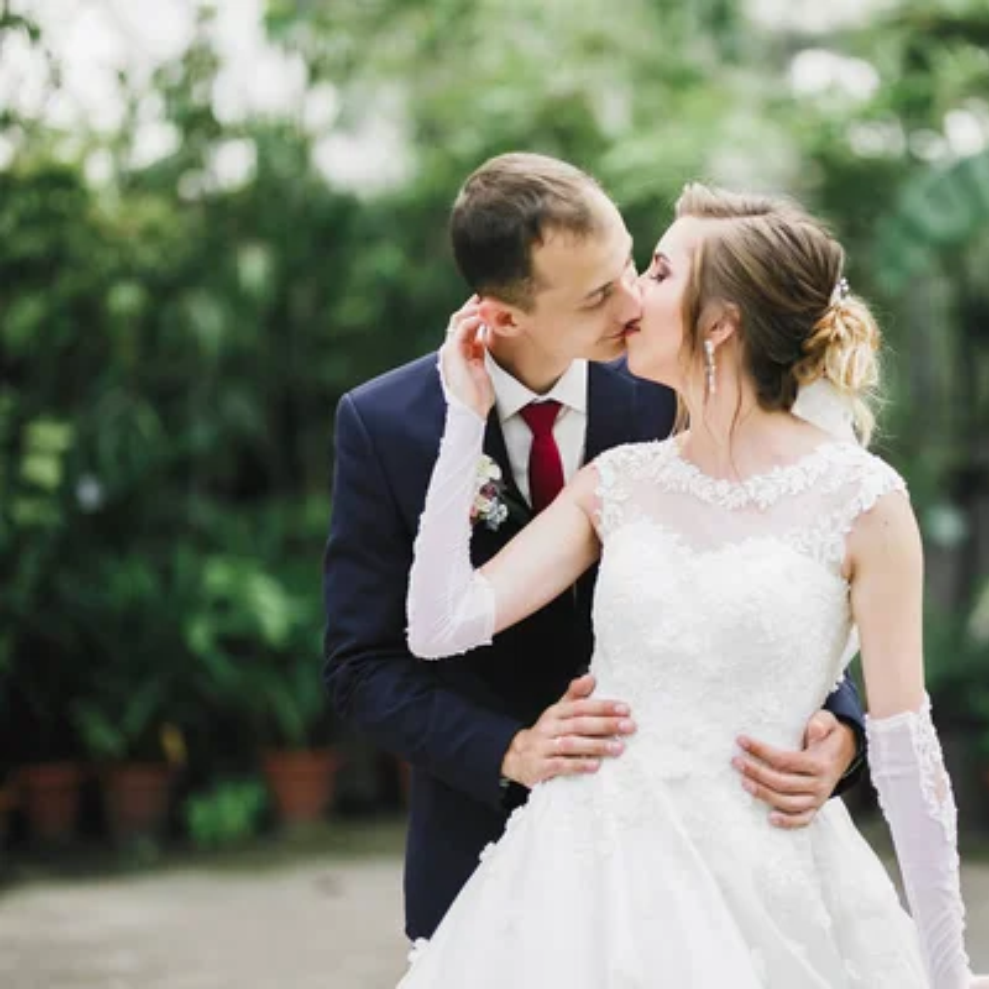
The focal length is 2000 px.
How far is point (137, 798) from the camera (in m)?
8.727
